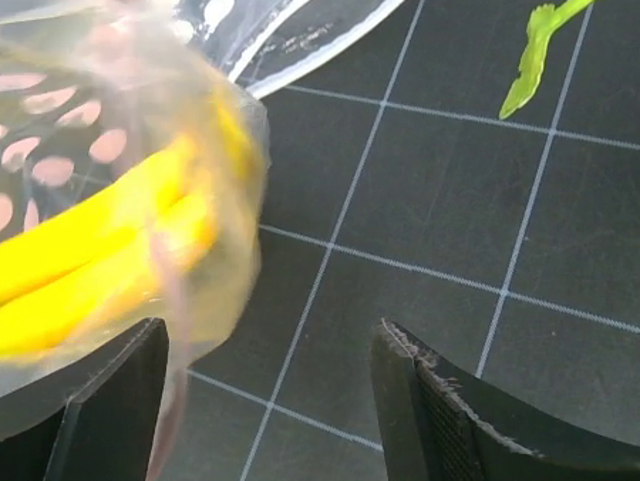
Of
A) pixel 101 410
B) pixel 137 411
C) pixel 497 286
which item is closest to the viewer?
pixel 101 410

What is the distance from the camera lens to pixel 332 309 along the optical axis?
13.77 inches

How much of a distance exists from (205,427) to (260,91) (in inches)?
9.52

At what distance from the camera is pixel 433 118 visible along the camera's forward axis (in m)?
0.38

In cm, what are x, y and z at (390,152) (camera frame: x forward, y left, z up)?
(37.9, -4.6, 5.8)

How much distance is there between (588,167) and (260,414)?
24.8 centimetres

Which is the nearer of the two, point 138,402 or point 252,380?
point 138,402

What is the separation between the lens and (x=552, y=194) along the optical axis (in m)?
0.35

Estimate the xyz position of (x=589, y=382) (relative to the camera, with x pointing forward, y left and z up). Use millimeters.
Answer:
(306, -145, -76)

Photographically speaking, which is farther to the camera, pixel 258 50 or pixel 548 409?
pixel 258 50

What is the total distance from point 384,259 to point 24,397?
0.929 ft

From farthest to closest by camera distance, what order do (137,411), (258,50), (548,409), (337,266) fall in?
(258,50) > (337,266) > (548,409) > (137,411)

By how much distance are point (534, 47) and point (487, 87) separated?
0.561 feet

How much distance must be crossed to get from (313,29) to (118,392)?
372 millimetres

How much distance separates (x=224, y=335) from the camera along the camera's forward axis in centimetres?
35.6

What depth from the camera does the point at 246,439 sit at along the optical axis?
0.33 meters

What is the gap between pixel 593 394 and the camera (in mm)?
303

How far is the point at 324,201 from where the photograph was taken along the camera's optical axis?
37.7 cm

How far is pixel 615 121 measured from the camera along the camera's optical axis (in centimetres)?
35.4

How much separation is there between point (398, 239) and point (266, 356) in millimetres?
111

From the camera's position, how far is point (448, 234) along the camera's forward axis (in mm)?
351

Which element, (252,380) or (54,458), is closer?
(54,458)

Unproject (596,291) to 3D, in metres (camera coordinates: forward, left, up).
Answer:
(0.321, -0.154, -0.029)
